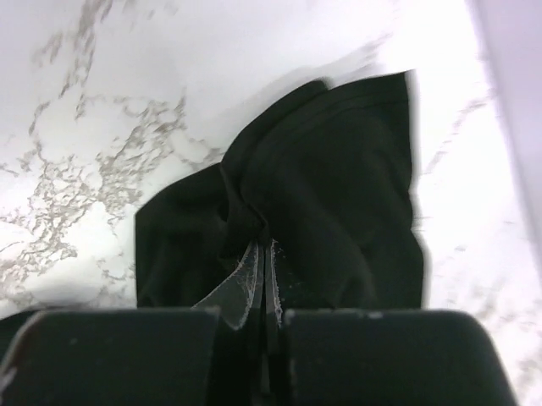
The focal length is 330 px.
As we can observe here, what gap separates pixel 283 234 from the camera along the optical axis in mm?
194

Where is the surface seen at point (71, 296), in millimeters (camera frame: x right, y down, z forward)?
(-100, 47, 165)

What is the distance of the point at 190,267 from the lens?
0.180 metres

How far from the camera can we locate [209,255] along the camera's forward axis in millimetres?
182

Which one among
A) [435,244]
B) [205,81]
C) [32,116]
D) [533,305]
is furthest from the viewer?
[533,305]

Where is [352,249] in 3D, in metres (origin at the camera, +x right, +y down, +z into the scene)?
(0.054, 0.029, 0.213)

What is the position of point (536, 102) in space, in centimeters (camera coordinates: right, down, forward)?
(21.5, -8.1, 26.4)

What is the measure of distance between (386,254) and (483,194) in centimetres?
12.3

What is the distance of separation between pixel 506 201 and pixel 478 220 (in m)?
0.040

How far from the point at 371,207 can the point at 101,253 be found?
169mm

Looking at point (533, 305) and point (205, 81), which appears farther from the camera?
point (533, 305)

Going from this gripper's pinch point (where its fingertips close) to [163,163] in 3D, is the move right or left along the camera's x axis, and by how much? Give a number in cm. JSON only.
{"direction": "left", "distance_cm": 5.5}

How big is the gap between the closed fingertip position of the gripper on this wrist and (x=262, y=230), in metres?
0.030

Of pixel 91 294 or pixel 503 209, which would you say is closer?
pixel 91 294

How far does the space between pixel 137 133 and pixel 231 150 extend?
5.1 centimetres

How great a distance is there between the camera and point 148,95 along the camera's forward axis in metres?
0.174

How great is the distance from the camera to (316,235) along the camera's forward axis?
0.201m

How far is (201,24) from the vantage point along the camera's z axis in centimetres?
18.3

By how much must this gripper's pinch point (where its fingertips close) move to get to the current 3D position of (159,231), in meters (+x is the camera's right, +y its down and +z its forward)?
(-0.057, -0.006, 0.029)

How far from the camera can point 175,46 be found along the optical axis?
0.585ft

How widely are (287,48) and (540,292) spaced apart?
1.119ft

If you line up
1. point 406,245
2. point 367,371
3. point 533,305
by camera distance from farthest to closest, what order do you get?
point 533,305 → point 406,245 → point 367,371

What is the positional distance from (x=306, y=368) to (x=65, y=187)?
0.553 feet

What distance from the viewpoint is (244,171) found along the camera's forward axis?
19.0cm

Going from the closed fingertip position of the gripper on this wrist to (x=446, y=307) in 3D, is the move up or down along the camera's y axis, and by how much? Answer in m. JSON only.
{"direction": "down", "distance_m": 0.066}

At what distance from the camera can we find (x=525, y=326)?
321 mm

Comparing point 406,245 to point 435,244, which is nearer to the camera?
point 406,245
